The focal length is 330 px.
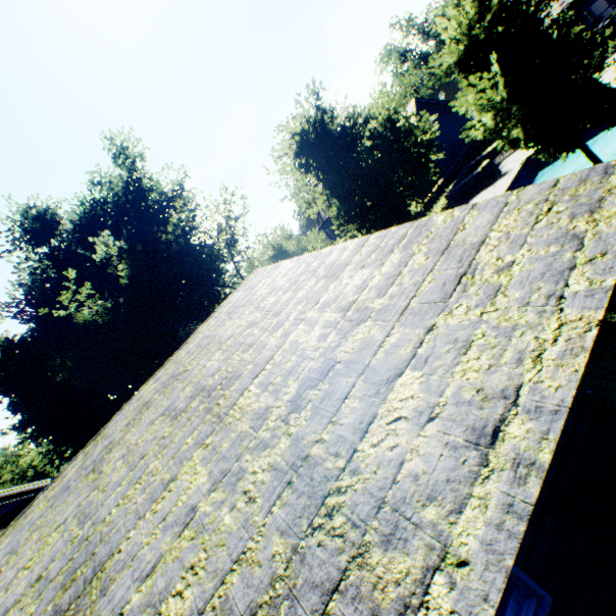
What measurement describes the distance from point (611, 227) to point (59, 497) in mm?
7955

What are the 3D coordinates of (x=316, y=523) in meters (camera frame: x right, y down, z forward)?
(0.05, 1.29, 1.94)

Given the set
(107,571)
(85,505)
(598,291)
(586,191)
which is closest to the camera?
(598,291)

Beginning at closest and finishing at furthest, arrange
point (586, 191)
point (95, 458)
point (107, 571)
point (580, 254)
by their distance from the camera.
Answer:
point (580, 254)
point (586, 191)
point (107, 571)
point (95, 458)

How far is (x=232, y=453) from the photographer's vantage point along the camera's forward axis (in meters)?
3.07

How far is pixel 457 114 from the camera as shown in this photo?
3517 cm

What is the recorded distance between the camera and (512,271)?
2.44 m

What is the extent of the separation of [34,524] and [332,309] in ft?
20.1

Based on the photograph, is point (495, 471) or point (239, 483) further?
point (239, 483)

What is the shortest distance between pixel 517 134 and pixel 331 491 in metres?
9.50

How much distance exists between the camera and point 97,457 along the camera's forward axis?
573cm

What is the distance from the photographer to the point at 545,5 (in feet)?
21.5

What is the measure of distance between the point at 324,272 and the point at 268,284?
206 centimetres

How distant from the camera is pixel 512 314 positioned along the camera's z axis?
84.6 inches

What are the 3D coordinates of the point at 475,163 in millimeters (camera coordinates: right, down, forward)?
(11200, -9640, 22076)

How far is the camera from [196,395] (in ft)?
15.8

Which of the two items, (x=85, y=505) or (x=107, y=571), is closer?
(x=107, y=571)

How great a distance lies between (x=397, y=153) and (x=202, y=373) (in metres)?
9.93

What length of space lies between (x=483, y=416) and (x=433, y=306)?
1145mm

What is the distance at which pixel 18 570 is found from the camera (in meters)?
4.29

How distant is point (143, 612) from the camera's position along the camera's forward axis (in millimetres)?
2303

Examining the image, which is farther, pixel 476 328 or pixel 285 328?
pixel 285 328

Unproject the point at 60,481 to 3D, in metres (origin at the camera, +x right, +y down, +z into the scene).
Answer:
(-4.70, 3.30, 6.10)
